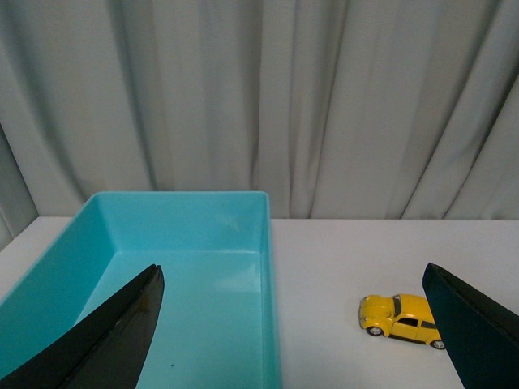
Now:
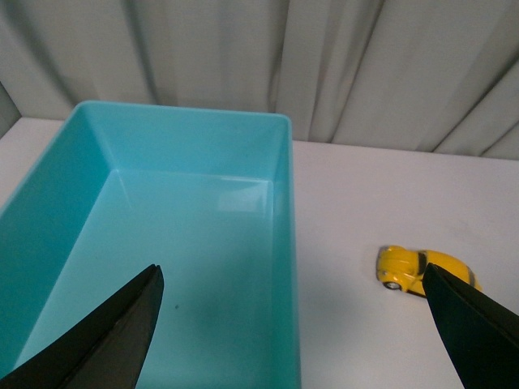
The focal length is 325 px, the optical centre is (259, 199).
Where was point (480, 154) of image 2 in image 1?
[441, 217]
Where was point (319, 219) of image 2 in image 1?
[303, 280]
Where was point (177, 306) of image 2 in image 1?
[173, 365]
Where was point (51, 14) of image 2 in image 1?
[77, 132]
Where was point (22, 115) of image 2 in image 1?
[39, 214]
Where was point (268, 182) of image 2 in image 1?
[254, 252]
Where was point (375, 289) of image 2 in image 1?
[360, 337]
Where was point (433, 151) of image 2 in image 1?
[400, 217]
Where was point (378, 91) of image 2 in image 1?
[339, 170]
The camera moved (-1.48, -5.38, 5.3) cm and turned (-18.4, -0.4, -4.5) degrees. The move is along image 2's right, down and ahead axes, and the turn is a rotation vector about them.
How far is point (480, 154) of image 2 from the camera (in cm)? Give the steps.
Match in image 1: (441, 217)
Lens distortion: small
With the camera's turn undone = (441, 217) rotated by (18.4, 0.4, 4.5) degrees = (451, 126)
Disparity in x = 451 − 480 = -29 px
Pixels from centre = 451 − 259 = 192 px
Depth = (focal length × move right − pixels from centre × move ahead) / disparity = (325 × (-1.48) − 192 × 5.3) / (-29) = (-481 − 1017.6) / (-29) = -1498.6 / (-29) = 51.7 cm
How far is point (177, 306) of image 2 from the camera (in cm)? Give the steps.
Match in image 1: (173, 365)
Lens distortion: small
With the camera's turn undone = (173, 365) rotated by (18.4, 0.4, 4.5) degrees = (176, 242)
Disparity in y = 242 − 306 = -64 px
Pixels from centre = 242 − 199 = 43 px
Depth = (focal length × move down − pixels from centre × move ahead) / disparity = (325 × (-5.38) − 43 × 5.3) / (-64) = (-1748.5 − 227.9) / (-64) = -1976.4 / (-64) = 30.9 cm
